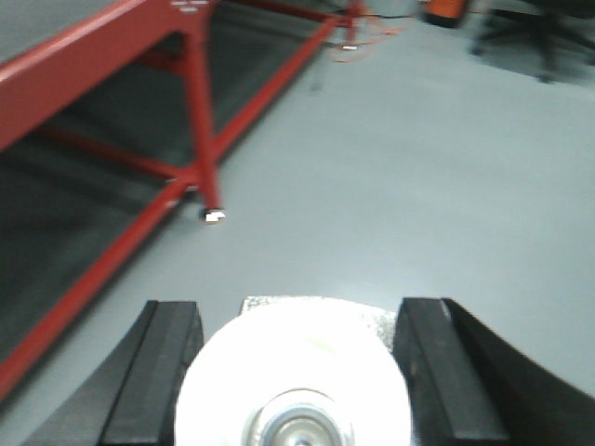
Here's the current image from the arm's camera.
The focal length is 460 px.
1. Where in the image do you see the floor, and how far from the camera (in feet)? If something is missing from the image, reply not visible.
(418, 186), 5.3 ft
